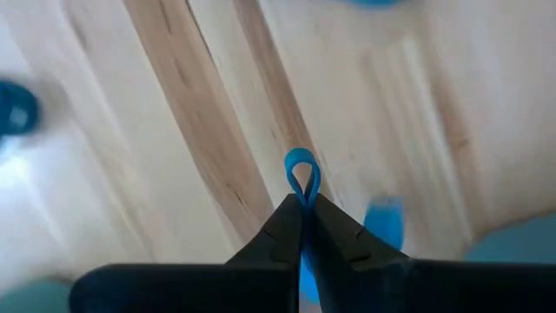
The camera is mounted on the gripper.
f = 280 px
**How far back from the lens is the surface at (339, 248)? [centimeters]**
I'd estimate 6.5cm.

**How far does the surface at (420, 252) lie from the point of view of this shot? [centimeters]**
Maybe 21.3cm.

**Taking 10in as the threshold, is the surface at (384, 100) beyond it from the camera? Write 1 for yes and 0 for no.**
0

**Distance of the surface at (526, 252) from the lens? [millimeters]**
It's 176mm away.

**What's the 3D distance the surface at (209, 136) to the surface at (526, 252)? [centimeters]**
My estimate is 22.3cm.

